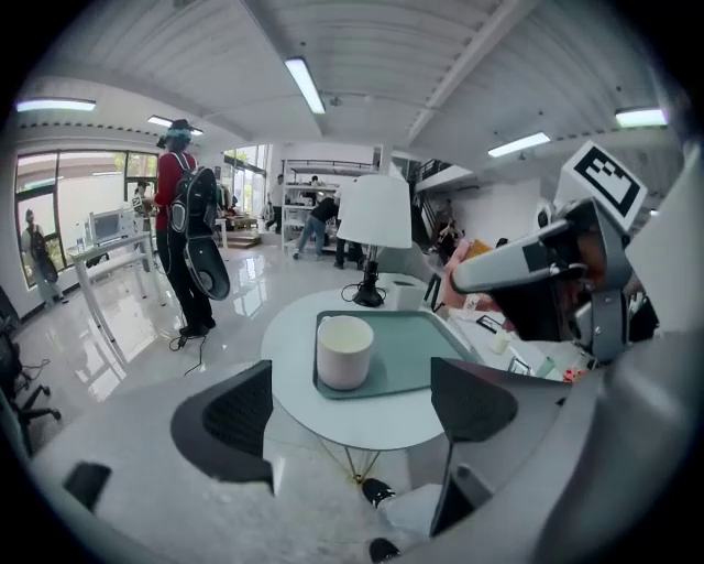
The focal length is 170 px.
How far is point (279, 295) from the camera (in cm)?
182.4
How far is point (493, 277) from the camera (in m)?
0.100
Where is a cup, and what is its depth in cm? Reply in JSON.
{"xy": [344, 350], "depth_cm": 20.0}
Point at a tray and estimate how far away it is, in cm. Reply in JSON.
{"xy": [419, 354], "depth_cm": 32.1}
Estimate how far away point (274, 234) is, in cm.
372.3
